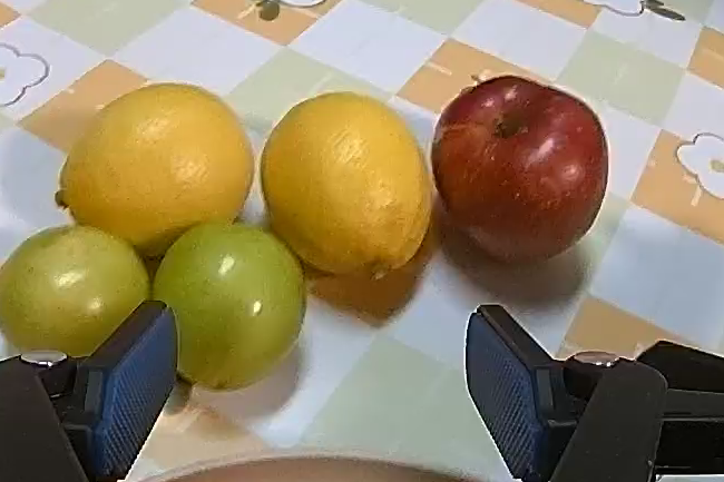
I'd like the distance from the camera to the red apple. A rough figure will do. Answer in a sentence.
From the lens, the red apple is about 10 in away.
